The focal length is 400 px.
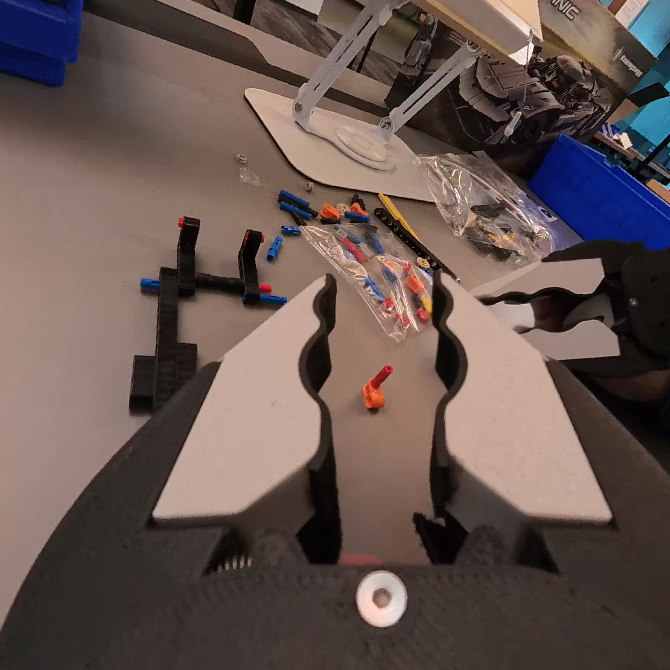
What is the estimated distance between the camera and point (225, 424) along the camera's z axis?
0.266ft

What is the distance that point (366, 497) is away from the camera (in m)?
0.182

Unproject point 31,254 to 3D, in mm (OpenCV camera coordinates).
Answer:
(-134, -36, 198)

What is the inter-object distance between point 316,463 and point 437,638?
33mm

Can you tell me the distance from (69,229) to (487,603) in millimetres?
239

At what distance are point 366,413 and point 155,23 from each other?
48.0cm

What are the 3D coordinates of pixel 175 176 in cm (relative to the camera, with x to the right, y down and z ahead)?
(-10.4, -10.7, 28.0)

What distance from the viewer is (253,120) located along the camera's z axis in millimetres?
388

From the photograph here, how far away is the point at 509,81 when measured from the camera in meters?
0.586

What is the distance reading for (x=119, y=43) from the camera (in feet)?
1.229

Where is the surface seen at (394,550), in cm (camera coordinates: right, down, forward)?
(2.7, 9.0, 17.1)

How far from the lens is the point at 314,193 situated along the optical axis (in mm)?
345

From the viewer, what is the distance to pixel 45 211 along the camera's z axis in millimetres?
217

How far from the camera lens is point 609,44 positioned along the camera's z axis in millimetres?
564

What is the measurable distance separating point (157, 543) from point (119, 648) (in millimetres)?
15

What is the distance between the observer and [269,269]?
0.257 metres

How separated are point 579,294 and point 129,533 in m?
0.274
